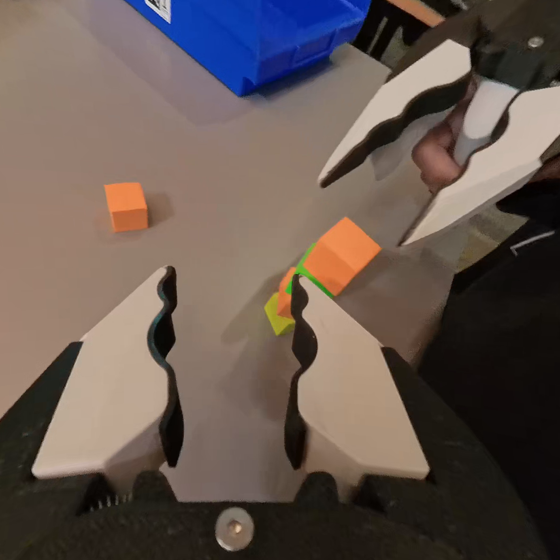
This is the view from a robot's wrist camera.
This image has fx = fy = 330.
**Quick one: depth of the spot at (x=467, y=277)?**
395 mm.

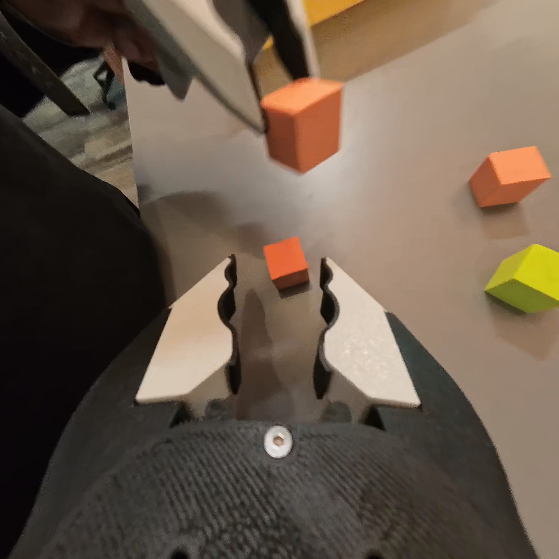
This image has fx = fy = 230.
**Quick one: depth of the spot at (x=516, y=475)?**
120 mm.

